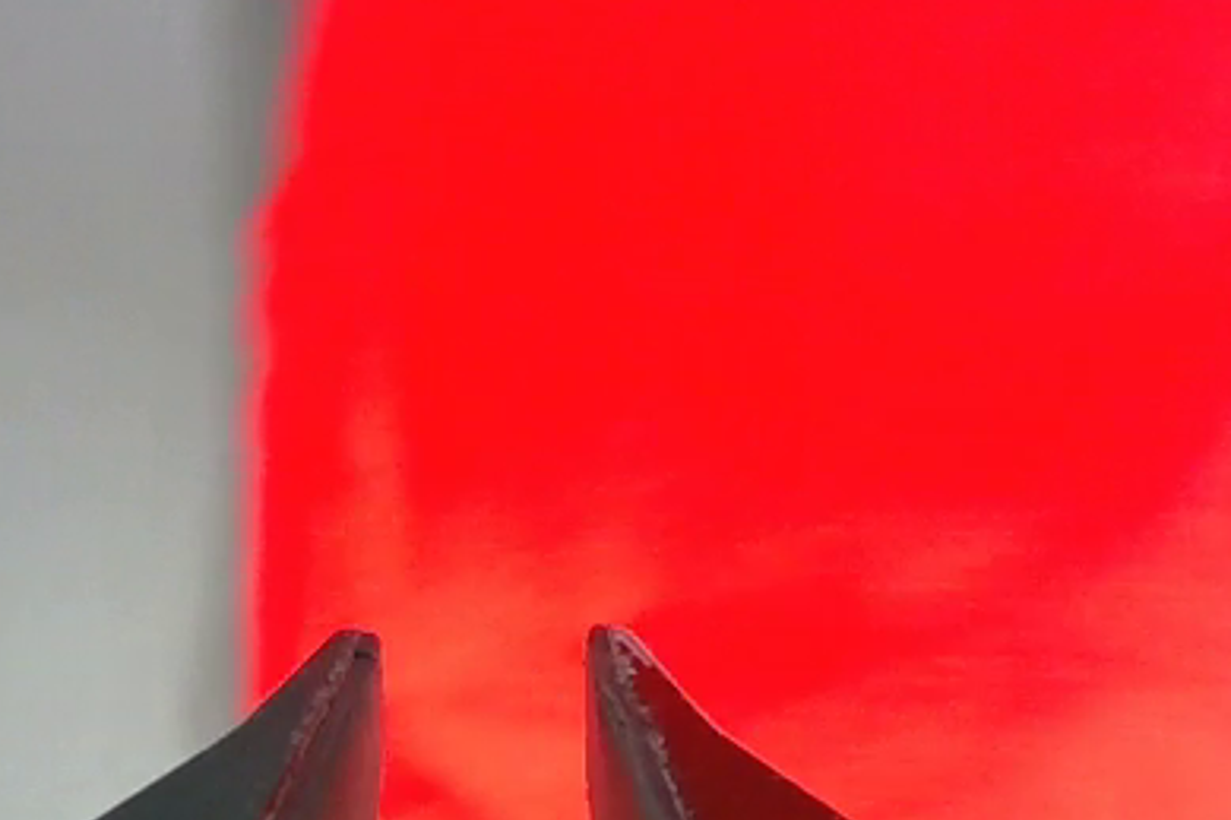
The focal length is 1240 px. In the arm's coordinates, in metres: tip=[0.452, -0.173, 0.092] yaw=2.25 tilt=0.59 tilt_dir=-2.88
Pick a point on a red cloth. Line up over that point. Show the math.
Red cloth: at (868, 245)
Where the gripper would land: (389, 496)
Error right in the picture ≈ 0.078 m
Error up in the picture ≈ 0.038 m
Picture right, in the arm's axes = (cos(yaw), sin(yaw)) = (cos(2.25), sin(2.25)) = (-0.628, 0.778)
Picture up, in the arm's axes = (-sin(yaw), cos(yaw)) = (-0.778, -0.628)
Move = error right × picture right + error up × picture up = 0.078 × (-0.628, 0.778) + 0.038 × (-0.778, -0.628) = (-0.079, 0.037) m
Target = tip + move = (0.452, -0.173) + (-0.079, 0.037) = (0.373, -0.136) m
Length of the move = √((-0.079)² + 0.037²) = 0.087 m
Lined up before the move (within 0.02 m)? 0.087 ≥ 0.02, so no
